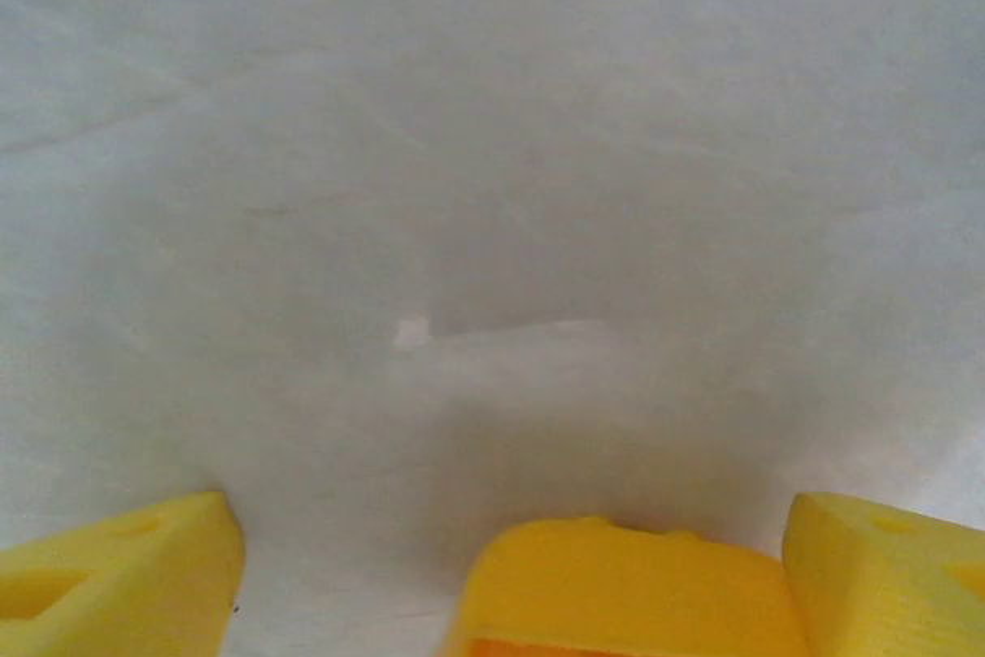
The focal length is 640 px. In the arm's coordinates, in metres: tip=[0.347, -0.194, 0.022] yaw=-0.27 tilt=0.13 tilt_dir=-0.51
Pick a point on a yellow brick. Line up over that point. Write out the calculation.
Yellow brick: pixel (625, 597)
Spot straight below the gripper: (515, 527)
Error right in the image ≈ 0.013 m
Error up in the image ≈ -0.003 m
Image right, in the arm's axes = (cos(yaw), sin(yaw)) = (cos(-0.27), sin(-0.27)) = (0.964, -0.267)
Image up, in the arm's axes = (-sin(yaw), cos(yaw)) = (0.267, 0.964)
Move = error right * image right + error up * image up = 0.013 * (0.964, -0.267) + (-0.003) * (0.267, 0.964) = (0.012, -0.006) m
Target = tip + move = (0.347, -0.194) + (0.012, -0.006) = (0.359, -0.200) m
Length of the move = sqrt(0.012^2 + (-0.006)^2) = 0.013 m
Lined up before the move (within 0.02 m)? 0.013 < 0.02, so yes
